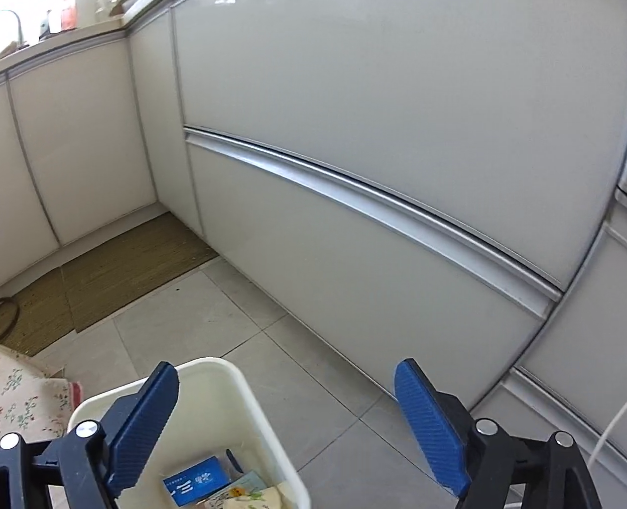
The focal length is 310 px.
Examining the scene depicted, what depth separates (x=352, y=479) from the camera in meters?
0.42

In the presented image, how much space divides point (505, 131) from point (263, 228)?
1.402 ft

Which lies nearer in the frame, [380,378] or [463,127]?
[463,127]

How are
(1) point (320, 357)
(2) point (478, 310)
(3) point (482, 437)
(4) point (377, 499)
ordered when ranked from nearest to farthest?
(3) point (482, 437) < (2) point (478, 310) < (4) point (377, 499) < (1) point (320, 357)

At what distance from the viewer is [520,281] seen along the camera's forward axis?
0.24 meters

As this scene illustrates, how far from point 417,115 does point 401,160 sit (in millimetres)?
51

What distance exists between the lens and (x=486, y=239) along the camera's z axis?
0.839 feet

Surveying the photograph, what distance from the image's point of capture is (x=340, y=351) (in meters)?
0.53

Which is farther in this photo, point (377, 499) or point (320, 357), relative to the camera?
point (320, 357)

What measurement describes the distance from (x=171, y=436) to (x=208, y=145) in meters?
0.53

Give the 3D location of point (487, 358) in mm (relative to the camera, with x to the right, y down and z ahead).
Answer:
(203, 114, 298)

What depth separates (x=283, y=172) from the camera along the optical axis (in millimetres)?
436

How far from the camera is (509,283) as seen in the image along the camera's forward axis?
252 mm

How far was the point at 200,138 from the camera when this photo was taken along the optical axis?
0.58 m

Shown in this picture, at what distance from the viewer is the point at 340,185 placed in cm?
37.3

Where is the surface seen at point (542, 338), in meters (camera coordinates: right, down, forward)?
(0.231, 0.075, 0.236)

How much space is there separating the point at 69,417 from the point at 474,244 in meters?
0.54

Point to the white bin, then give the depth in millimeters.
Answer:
(293, 493), 211 millimeters
